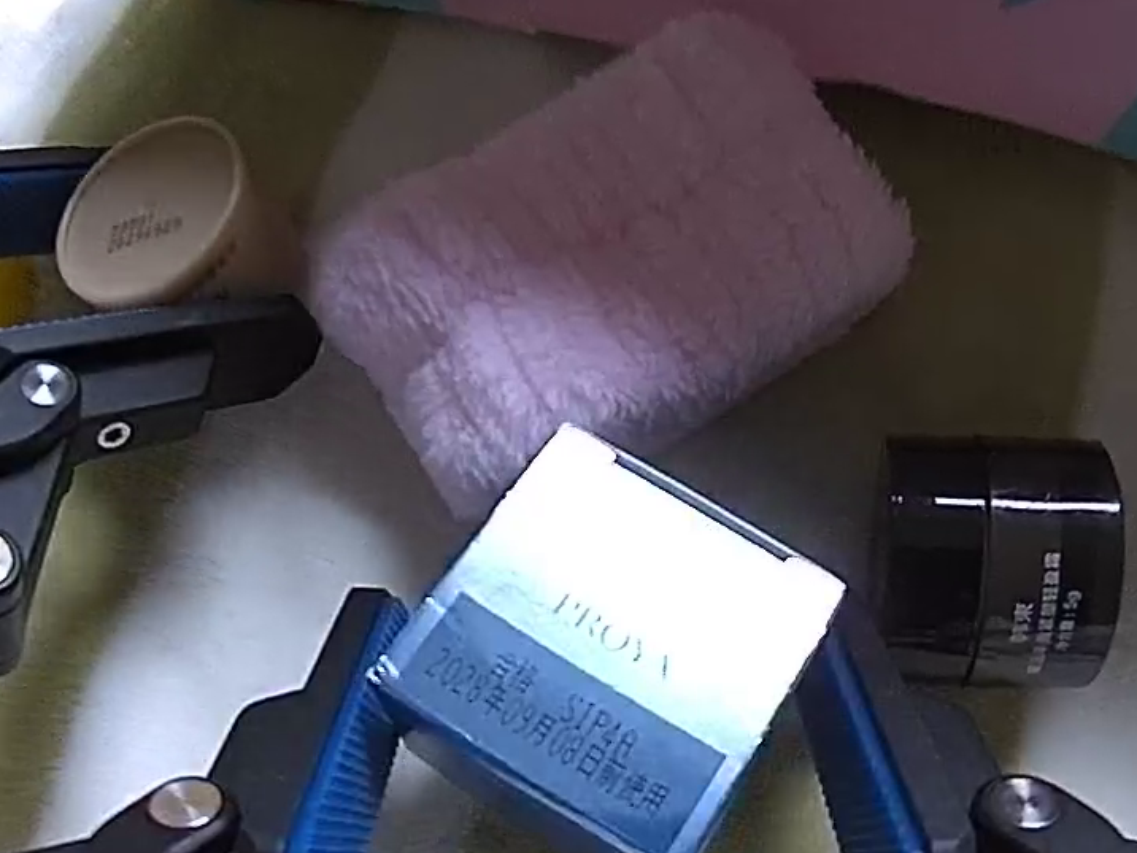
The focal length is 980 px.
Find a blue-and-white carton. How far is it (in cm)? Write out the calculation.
Location: (610, 650)
Endpoints: (461, 555), (762, 737)
Apparent size = sqrt((762 - 461)^2 + (737 - 555)^2) = 352 px
Physical size ≈ 3.8 cm
Depth = focal length * physical size / apparent size = 980 * 3.8 / 352 = 10.6 cm
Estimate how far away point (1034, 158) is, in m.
0.168
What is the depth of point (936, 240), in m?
0.164
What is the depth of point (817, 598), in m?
0.104
